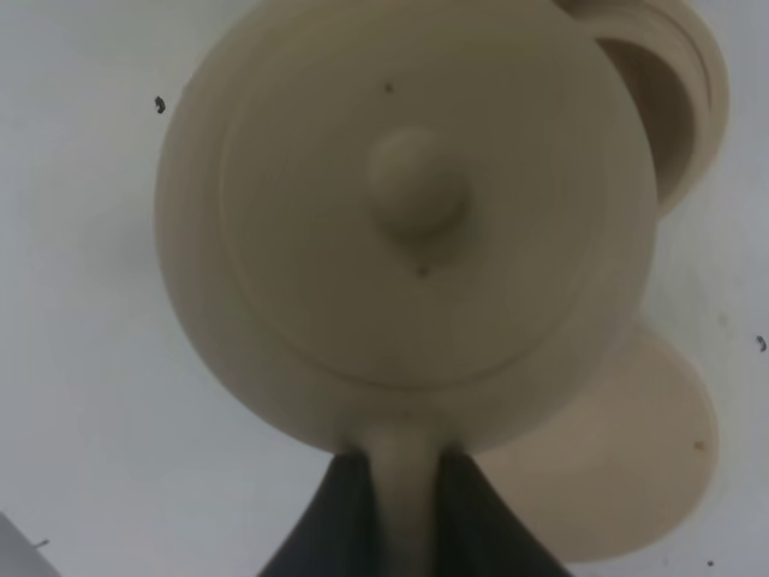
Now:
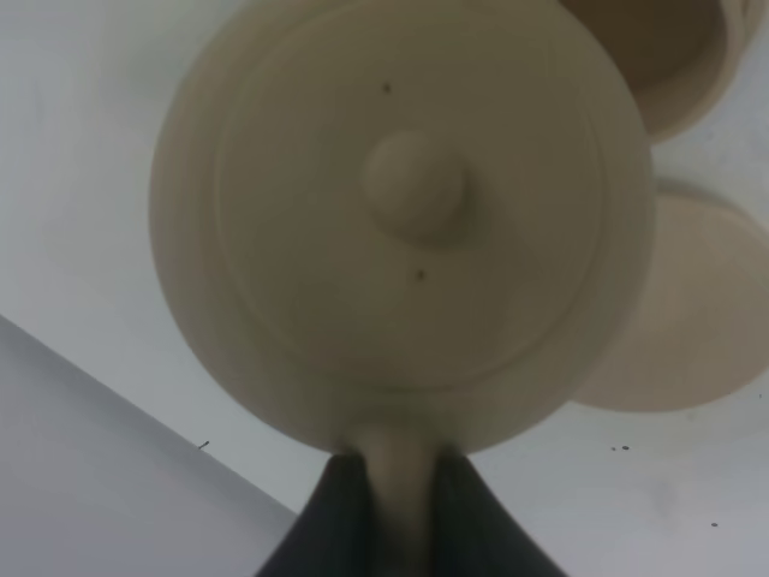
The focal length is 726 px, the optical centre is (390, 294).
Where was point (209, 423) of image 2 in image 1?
[37, 522]
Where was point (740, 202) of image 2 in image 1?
[667, 343]
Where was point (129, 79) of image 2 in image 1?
[65, 99]
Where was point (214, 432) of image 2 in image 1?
[40, 534]
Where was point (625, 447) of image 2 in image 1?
out of view
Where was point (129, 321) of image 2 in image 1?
out of view
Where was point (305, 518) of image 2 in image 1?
on the gripper
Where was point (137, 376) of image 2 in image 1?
out of view
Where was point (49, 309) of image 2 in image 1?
out of view
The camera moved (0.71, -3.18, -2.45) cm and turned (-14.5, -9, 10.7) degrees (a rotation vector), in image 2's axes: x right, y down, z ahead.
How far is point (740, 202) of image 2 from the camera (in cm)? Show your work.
In image 1: (667, 343)
Lens distortion: small
Without the rotation = (667, 343) rotated by (14.5, 9, -10.7) degrees = (803, 85)
Parallax in y = 85 - 202 = -117 px
Pixels from centre = 85 - 294 = -209 px
Depth = (focal length * move down - pixels from centre * move ahead) / parallax = (726 * (-3.18) - (-209) * (-2.45)) / (-117) = (-2308.68 - 512.05) / (-117) = -2820.73 / (-117) = 24.1 cm
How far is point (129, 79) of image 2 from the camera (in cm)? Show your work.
In image 1: (65, 99)
Lens distortion: small
Without the rotation = (65, 99) rotated by (14.5, 9, -10.7) degrees = (123, -38)
Parallax in y = -38 - 79 = -117 px
Pixels from centre = -38 - 294 = -332 px
Depth = (focal length * move down - pixels from centre * move ahead) / parallax = (726 * (-3.18) - (-332) * (-2.45)) / (-117) = (-2308.68 - 813.4) / (-117) = -3122.08 / (-117) = 26.7 cm
